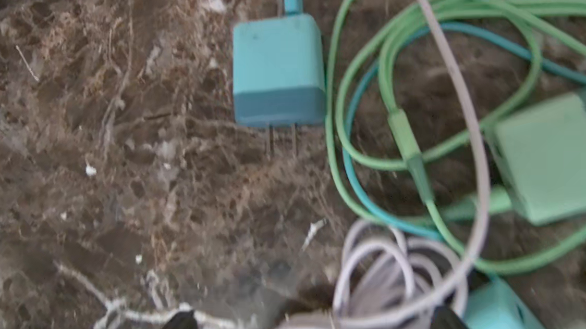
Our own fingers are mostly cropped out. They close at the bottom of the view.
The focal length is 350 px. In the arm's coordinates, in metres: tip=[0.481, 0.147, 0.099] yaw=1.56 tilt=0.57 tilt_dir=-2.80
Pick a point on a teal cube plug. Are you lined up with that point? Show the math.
Teal cube plug: at (277, 45)
Going straight down, the gripper lands at: (344, 249)
Error right in the picture ~ -0.027 m
Error up in the picture ~ 0.090 m
Picture right, in the arm's axes = (cos(yaw), sin(yaw)) = (cos(1.56), sin(1.56)) = (0.011, 1.000)
Picture up, in the arm's axes = (-sin(yaw), cos(yaw)) = (-1.000, 0.011)
Move = error right * picture right + error up * picture up = -0.027 * (0.011, 1.000) + 0.090 * (-1.000, 0.011) = (-0.090, -0.026) m
Target = tip + move = (0.481, 0.147) + (-0.090, -0.026) = (0.391, 0.121) m
Length of the move = sqrt((-0.090)**2 + (-0.026)**2) = 0.094 m
Lined up (within 0.02 m)? 0.094 >= 0.02, so no
